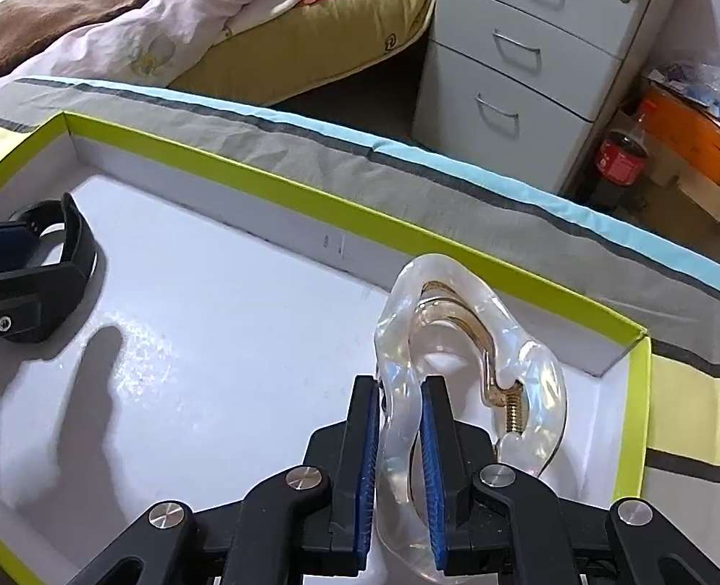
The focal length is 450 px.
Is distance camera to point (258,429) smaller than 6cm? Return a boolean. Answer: false
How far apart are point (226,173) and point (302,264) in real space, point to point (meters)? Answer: 0.046m
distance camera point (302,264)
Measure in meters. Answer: 0.171m
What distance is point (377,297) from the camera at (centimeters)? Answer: 16.5cm
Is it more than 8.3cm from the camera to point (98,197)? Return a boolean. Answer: true
